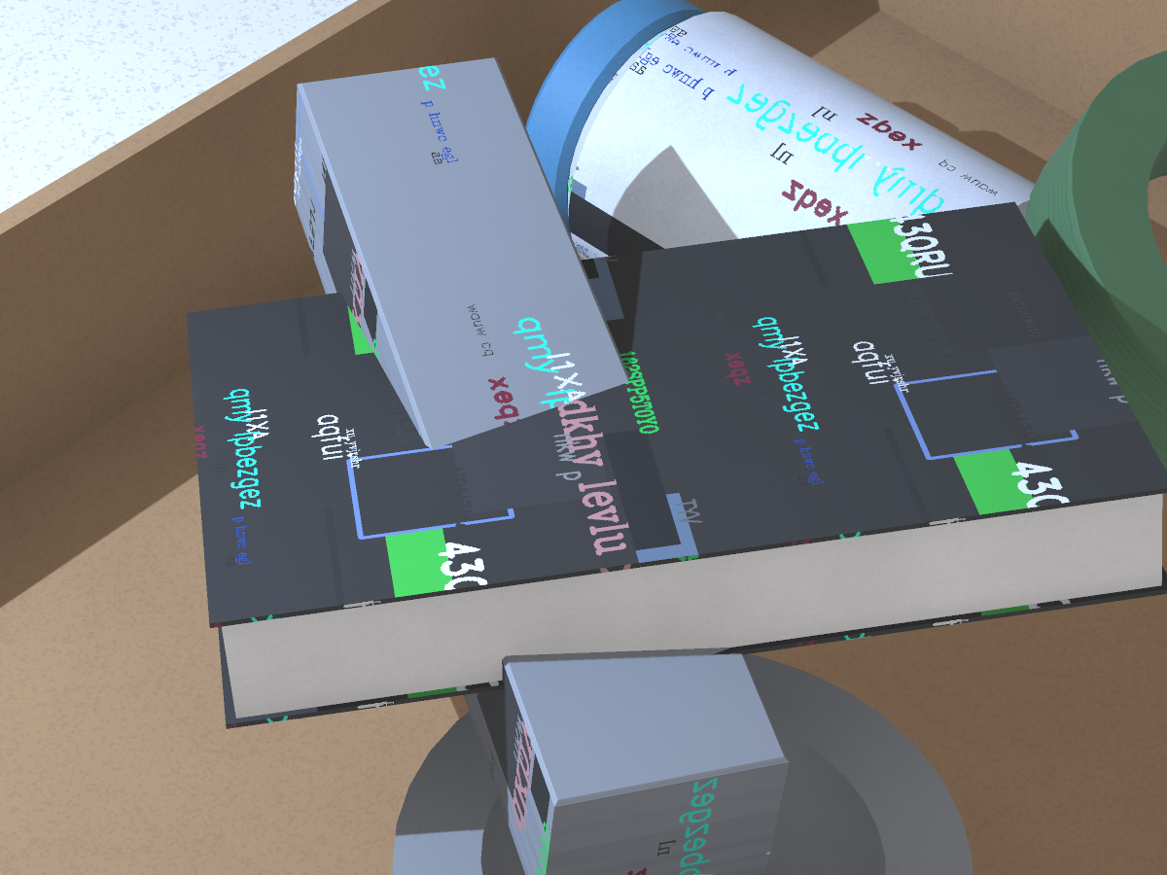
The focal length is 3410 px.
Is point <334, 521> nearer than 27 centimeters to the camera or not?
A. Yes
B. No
B. No
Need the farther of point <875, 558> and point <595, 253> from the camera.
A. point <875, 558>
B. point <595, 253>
B. point <595, 253>
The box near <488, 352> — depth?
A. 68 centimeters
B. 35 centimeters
A. 68 centimeters
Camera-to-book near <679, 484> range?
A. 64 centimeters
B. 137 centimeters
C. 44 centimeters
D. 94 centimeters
A. 64 centimeters
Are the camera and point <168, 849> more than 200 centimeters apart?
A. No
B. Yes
A. No
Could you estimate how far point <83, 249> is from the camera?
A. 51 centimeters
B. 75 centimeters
B. 75 centimeters
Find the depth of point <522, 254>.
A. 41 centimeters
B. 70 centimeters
B. 70 centimeters
